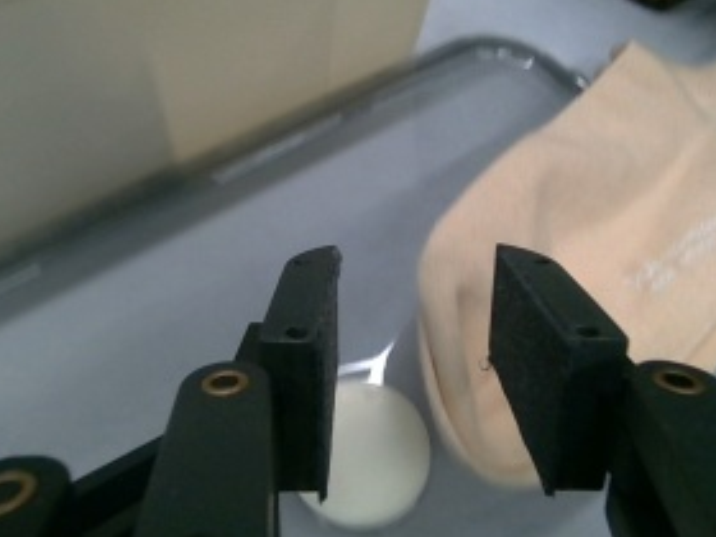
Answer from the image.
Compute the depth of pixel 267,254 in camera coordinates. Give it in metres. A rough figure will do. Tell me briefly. In camera coordinates, pixel 267,254 has a depth of 0.17 m.
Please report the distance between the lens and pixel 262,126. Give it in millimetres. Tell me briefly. Pixel 262,126 has a depth from the camera of 184 mm.
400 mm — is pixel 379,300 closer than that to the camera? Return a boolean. true
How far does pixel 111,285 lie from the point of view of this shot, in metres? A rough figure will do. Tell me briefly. Pixel 111,285 is at a depth of 0.16 m.
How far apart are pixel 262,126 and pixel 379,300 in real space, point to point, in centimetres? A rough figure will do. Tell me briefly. As the crow flies, pixel 262,126 to pixel 379,300 is 7 cm.
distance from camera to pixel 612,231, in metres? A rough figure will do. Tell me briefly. The distance from the camera to pixel 612,231 is 0.13 m.
